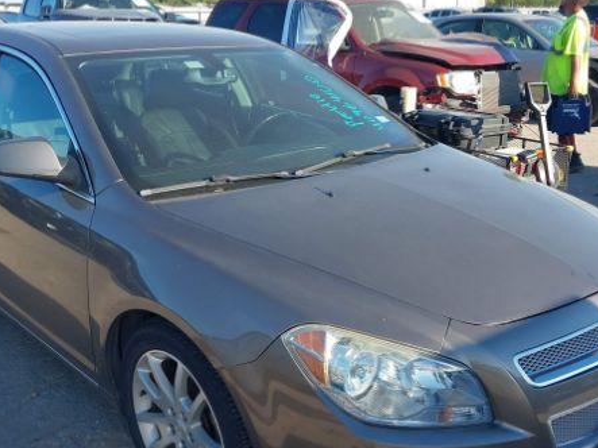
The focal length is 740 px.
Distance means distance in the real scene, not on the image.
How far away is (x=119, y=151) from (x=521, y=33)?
32.8ft

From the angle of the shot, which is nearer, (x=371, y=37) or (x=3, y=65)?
(x=3, y=65)

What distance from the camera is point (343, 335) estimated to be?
2.08 m

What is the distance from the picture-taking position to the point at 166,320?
244 cm

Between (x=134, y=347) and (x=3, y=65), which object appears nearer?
(x=134, y=347)

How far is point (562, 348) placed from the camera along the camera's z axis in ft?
7.07

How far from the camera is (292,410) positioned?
2074mm

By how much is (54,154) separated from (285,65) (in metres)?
1.47

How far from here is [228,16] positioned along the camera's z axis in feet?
30.4

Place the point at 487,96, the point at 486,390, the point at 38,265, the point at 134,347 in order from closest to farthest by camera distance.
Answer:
the point at 486,390, the point at 134,347, the point at 38,265, the point at 487,96

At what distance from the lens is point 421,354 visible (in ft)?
6.71

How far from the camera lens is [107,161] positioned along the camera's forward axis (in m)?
2.82

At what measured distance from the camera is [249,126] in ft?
11.1

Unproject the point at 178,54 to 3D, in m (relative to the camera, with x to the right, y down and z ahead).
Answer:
(-0.57, -0.80, 3.48)

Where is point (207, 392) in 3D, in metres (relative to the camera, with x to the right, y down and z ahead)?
(-0.29, 0.53, 2.32)

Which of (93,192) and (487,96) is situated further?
(487,96)

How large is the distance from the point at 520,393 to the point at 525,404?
33mm

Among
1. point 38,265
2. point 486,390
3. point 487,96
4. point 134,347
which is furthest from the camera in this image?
point 487,96

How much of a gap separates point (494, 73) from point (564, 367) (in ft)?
21.6

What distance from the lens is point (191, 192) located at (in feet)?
9.09

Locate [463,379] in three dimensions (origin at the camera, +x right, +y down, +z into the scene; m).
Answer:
(0.45, 0.43, 2.04)

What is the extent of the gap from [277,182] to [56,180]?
868 mm

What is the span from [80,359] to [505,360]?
69.0 inches
